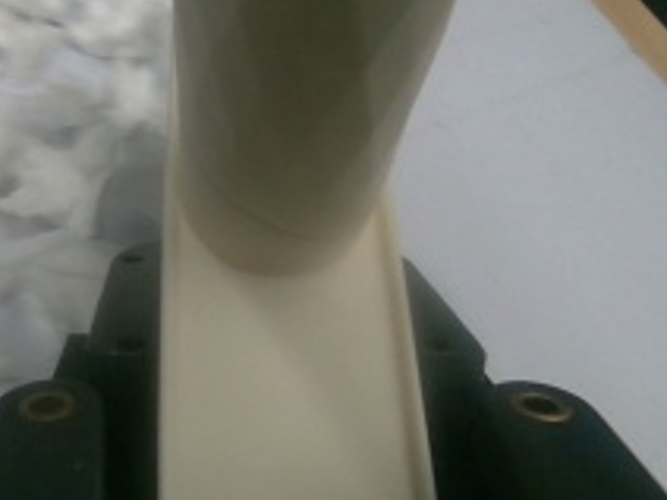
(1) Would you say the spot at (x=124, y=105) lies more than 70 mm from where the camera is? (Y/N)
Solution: Y
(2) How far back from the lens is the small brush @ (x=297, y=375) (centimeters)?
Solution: Depth: 7.9 cm.
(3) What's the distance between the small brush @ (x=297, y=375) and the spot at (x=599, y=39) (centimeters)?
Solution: Approximately 30.2 cm.
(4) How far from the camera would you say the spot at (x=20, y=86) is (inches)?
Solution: 6.4 in from the camera.
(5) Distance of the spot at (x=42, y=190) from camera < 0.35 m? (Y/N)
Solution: Y
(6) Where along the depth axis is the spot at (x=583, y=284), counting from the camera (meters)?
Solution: Looks like 0.238 m.
